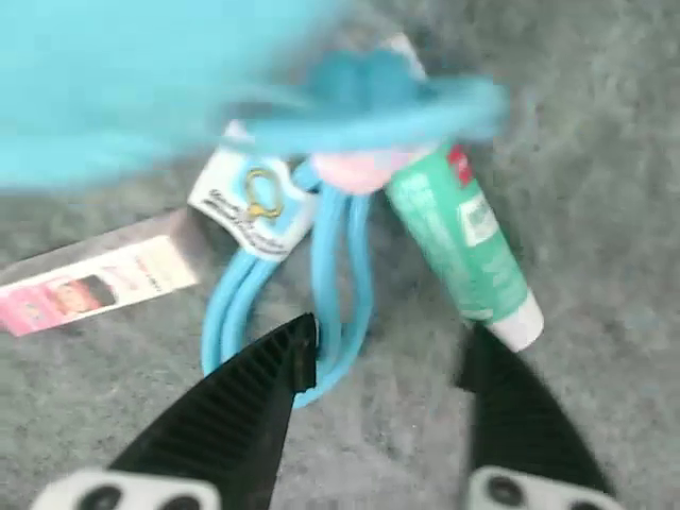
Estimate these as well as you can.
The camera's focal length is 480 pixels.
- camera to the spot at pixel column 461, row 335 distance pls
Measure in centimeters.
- 14.7 cm.
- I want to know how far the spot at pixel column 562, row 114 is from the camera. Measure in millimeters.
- 116 mm.
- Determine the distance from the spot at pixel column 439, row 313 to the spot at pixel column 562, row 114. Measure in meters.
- 0.064 m.
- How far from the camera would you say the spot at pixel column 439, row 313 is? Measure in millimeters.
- 144 mm.
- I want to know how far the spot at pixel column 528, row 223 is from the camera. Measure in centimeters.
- 12.9 cm.
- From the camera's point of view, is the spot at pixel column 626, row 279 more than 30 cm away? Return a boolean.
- False
